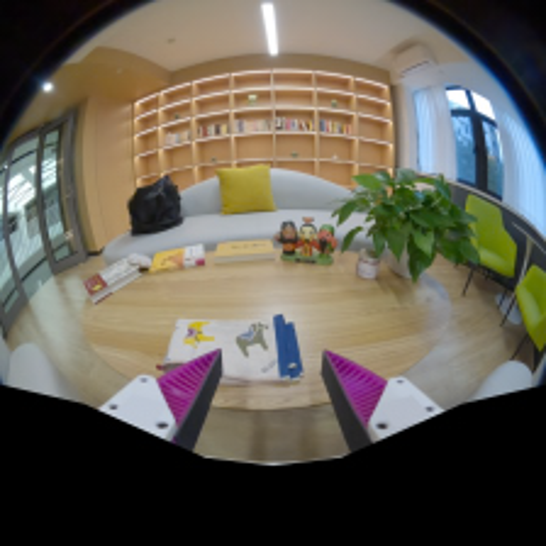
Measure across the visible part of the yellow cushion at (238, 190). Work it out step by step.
Real size: about 36.3 cm
Edges: (219, 192), (268, 188)
Size in pixels = sqrt((268 - 219)^2 + (192 - 188)^2) = 49 px
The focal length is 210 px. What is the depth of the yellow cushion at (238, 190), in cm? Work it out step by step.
Distance = focal length * real size / size in pixels = 210 * 36.3 / 49 = 155.6 cm
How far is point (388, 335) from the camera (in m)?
0.402
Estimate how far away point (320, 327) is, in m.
0.439
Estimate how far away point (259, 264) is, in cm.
69.6
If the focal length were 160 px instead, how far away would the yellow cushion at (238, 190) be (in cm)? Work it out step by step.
Distance = focal length * real size / size in pixels = 160 * 36.3 / 49 = 118.5 cm
